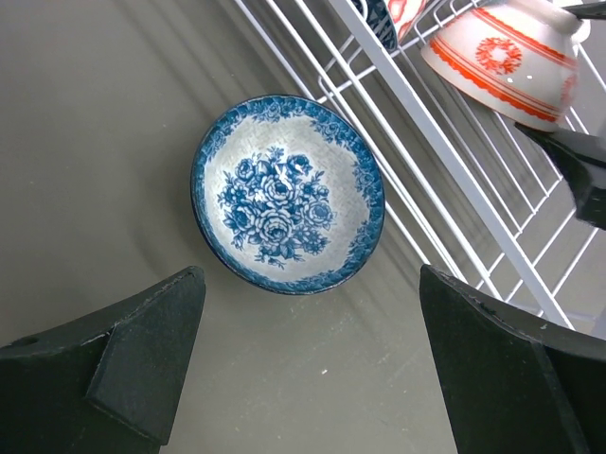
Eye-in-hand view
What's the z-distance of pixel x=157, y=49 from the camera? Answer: It's roughly 253 millimeters from the lens.
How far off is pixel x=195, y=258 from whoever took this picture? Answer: About 241 millimeters.
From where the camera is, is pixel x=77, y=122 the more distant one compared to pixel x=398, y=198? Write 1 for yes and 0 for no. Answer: 0
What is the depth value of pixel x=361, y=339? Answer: Around 276 millimeters.
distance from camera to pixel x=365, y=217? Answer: I'd estimate 241 millimeters.
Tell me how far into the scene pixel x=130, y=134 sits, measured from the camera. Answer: Roughly 238 millimeters.
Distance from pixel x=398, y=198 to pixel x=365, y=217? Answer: Roughly 81 millimeters.
